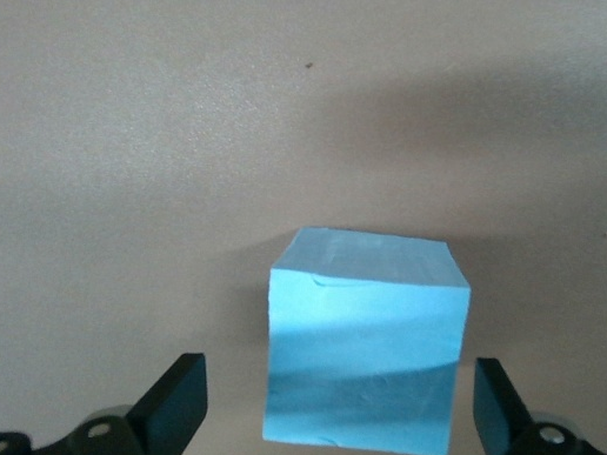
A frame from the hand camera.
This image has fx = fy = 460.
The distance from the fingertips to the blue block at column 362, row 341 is 4.3 cm.
